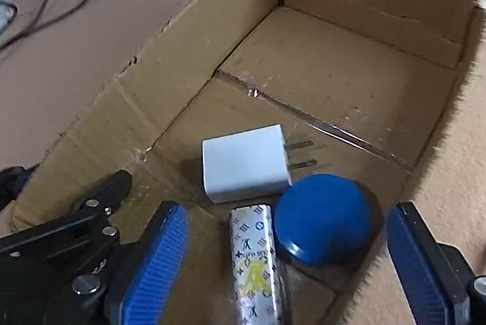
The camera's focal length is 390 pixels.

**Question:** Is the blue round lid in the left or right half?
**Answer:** right

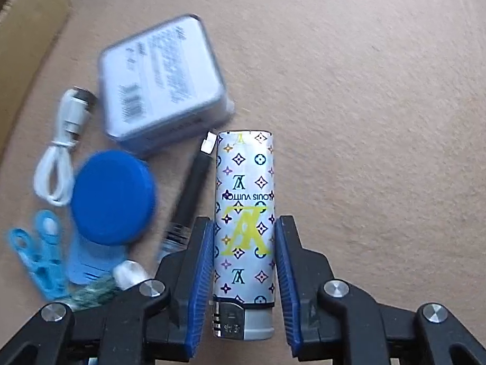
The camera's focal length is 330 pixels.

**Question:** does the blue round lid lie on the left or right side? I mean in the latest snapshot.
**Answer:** left

